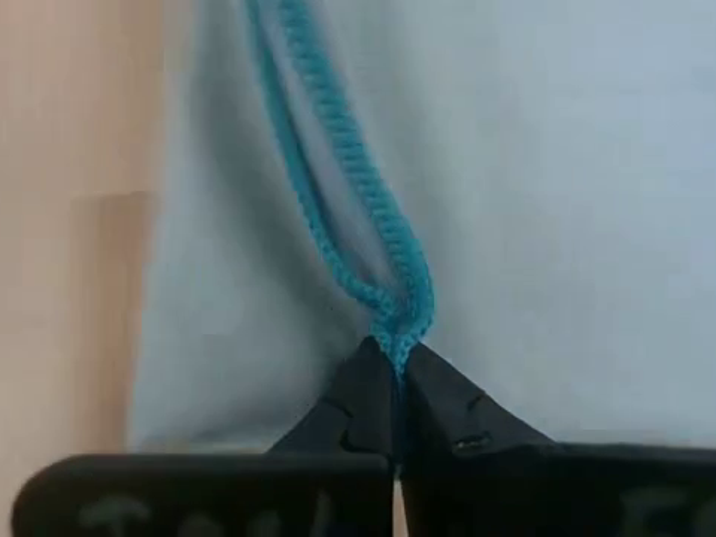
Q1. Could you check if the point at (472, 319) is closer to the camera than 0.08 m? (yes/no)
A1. no

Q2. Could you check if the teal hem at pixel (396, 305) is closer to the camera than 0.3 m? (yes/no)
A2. yes

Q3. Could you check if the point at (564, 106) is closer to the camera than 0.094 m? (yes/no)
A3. no

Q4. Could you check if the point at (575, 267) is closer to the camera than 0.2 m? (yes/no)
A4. yes

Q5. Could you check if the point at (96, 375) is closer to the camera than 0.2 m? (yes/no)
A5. yes

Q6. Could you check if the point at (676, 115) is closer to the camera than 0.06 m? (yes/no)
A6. no

